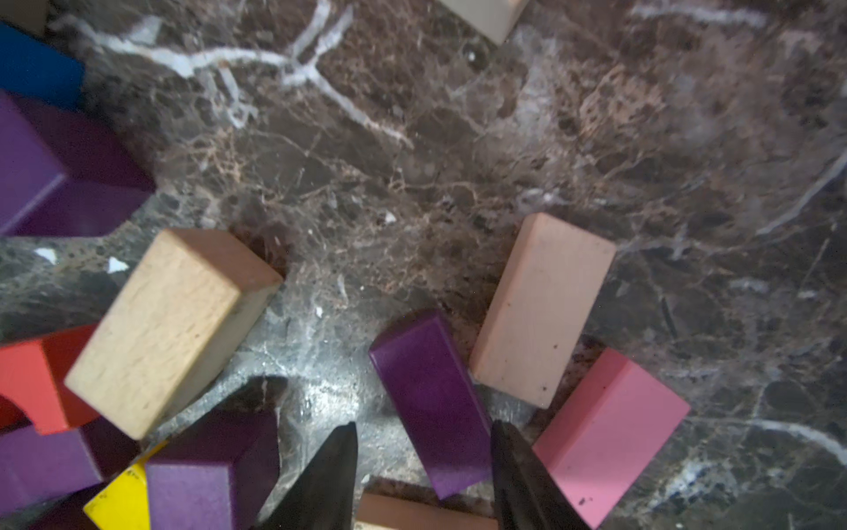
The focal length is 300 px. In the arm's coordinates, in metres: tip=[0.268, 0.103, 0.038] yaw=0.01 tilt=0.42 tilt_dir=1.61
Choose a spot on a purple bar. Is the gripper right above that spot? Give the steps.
Purple bar: at (431, 395)
Going straight down, the gripper lands at: (421, 428)
Gap right in the picture ≈ 0.003 m
Gap up in the picture ≈ 0.011 m
Picture right, in the arm's axes = (cos(yaw), sin(yaw)) = (cos(0.01), sin(0.01)) = (1.000, 0.010)
Picture up, in the arm's axes = (-sin(yaw), cos(yaw)) = (-0.010, 1.000)
Move = gap right * picture right + gap up * picture up = 0.003 * (1.000, 0.010) + 0.011 * (-0.010, 1.000) = (0.003, 0.011) m
Goal = tip + move = (0.268, 0.103) + (0.003, 0.011) = (0.271, 0.114) m
Distance to move = sqrt(0.003^2 + 0.011^2) = 0.011 m
Lined up (within 0.02 m)? 0.011 < 0.02, so yes
